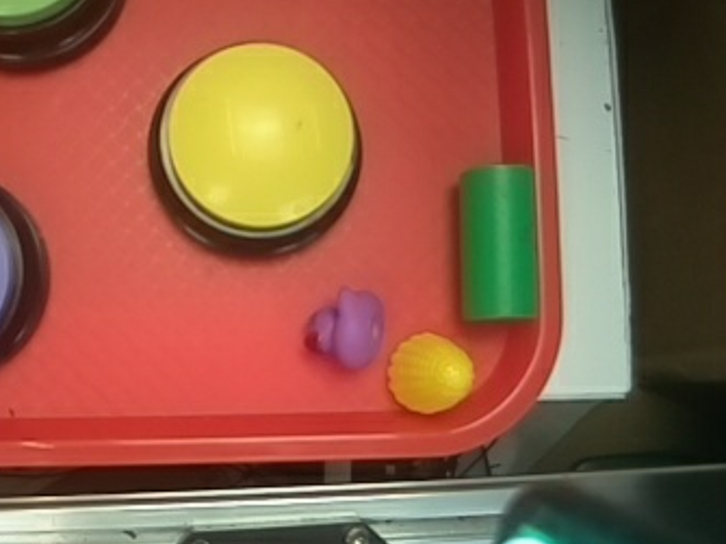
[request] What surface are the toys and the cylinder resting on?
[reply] They are resting on a red plastic tray with raised edges.
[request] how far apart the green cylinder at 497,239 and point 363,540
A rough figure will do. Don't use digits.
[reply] five inches
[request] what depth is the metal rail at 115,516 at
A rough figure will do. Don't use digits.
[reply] eleven inches
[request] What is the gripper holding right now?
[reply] Nothing that can be seen.
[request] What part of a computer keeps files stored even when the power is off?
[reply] The storage drive, such as an SSD.
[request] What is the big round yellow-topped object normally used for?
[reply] It is a push button, normally pressed to trigger something such as a sound or a signal.
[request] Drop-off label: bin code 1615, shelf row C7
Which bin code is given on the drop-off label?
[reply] The bin code on the label is 1615.
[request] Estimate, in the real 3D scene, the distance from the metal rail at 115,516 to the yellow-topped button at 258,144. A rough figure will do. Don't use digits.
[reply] six inches
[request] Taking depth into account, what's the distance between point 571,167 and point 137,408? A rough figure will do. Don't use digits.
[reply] nine inches
